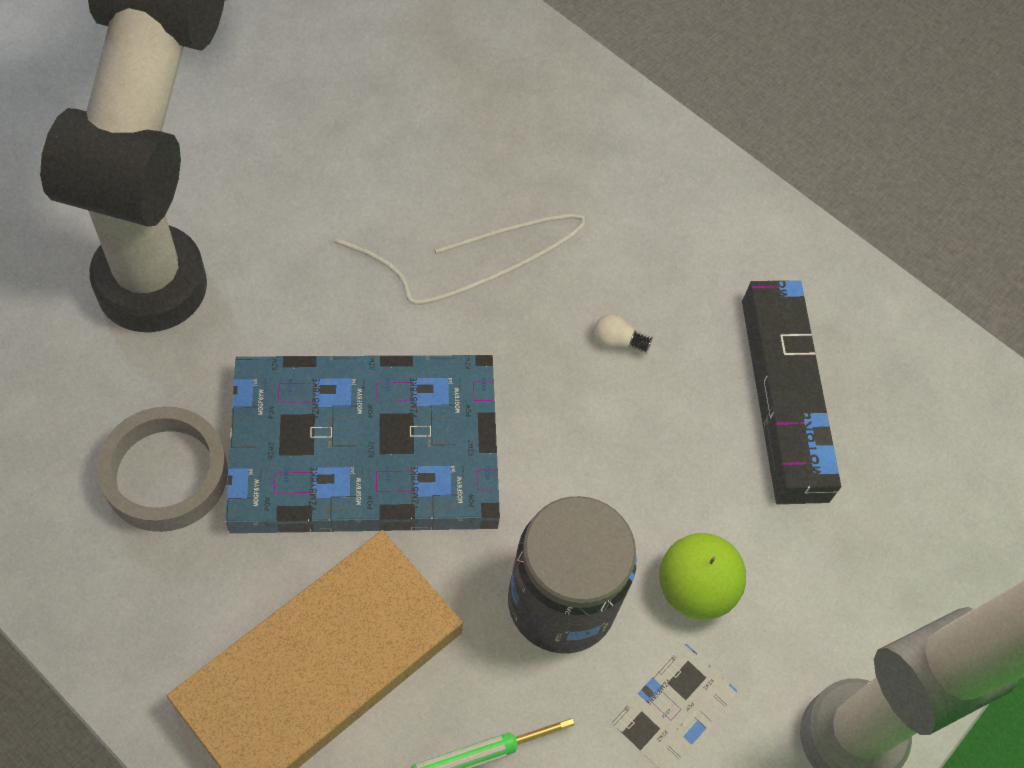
Which is nearer in depth, the box at pixel (317, 661) or point (217, 249)?
the box at pixel (317, 661)
From this vantage point, how far off is point (422, 716)? A rough figure will do.
about 37 inches
Where along the depth axis is the book at pixel (362, 444), counting from the camera? A rough figure will do.
about 40 inches
is the camera less than 60 inches away from point (150, 295)
yes
